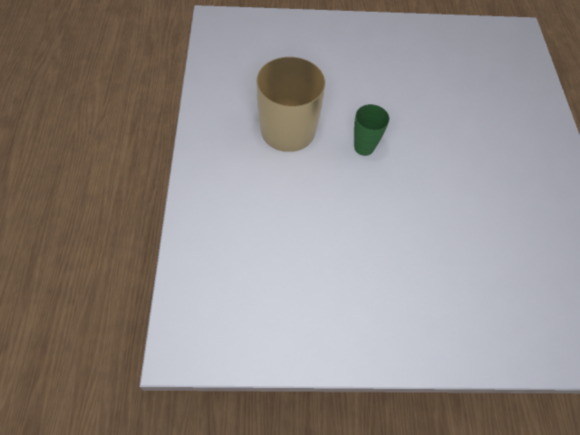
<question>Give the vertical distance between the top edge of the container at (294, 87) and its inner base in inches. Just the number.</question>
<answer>4.9</answer>
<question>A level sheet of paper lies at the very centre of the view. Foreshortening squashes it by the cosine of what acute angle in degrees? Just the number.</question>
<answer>30</answer>
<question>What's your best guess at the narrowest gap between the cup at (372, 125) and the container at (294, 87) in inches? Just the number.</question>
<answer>2.5</answer>
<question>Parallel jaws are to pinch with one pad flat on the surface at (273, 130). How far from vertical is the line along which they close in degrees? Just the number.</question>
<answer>87</answer>
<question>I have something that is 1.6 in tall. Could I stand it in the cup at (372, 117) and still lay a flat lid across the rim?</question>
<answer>yep</answer>
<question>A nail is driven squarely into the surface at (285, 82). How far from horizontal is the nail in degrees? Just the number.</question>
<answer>2</answer>
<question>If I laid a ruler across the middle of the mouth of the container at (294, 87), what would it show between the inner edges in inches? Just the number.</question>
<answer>4.6</answer>
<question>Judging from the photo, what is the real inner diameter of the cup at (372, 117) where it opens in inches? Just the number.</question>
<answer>2.3</answer>
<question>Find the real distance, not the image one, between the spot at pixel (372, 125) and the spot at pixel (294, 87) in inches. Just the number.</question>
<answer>6.6</answer>
